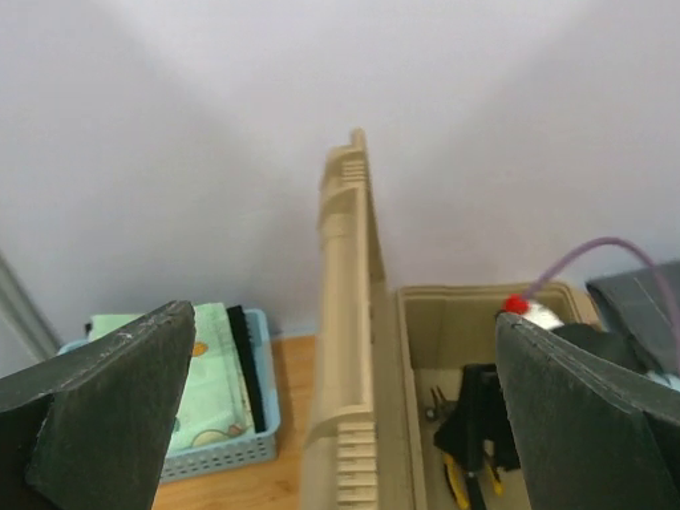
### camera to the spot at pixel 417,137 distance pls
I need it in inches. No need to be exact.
Looking through the camera, the spot at pixel 417,137 is about 26 inches away.

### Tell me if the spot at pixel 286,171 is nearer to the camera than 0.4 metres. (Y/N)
N

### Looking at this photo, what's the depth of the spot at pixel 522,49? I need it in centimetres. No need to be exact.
In this image, the depth of the spot at pixel 522,49 is roughly 60 centimetres.

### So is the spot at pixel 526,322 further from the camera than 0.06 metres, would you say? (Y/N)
Y

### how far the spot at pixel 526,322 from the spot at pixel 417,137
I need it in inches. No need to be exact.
Straight-line distance, the spot at pixel 526,322 to the spot at pixel 417,137: 22 inches.

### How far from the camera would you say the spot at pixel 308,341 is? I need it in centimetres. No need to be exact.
The range from the camera to the spot at pixel 308,341 is 83 centimetres.

